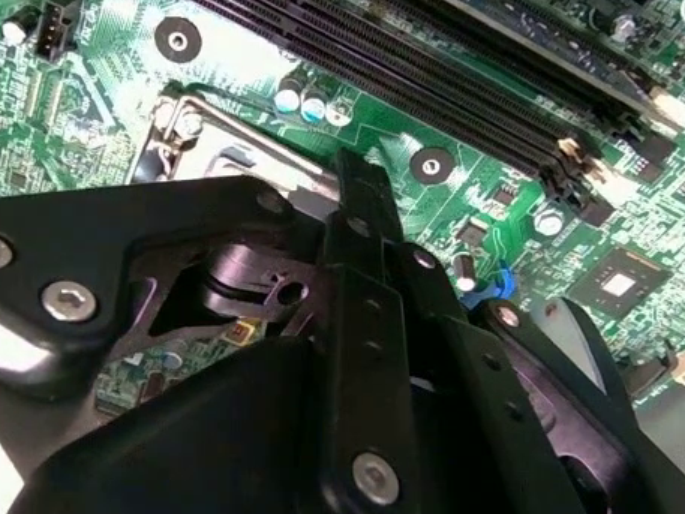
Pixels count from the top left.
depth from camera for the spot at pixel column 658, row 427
22.1 cm
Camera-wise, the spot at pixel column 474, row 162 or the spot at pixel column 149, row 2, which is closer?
the spot at pixel column 149, row 2
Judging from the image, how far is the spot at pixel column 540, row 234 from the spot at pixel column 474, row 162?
3.2 cm
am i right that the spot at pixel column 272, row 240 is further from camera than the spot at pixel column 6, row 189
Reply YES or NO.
NO
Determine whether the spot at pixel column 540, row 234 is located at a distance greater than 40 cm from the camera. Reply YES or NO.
NO
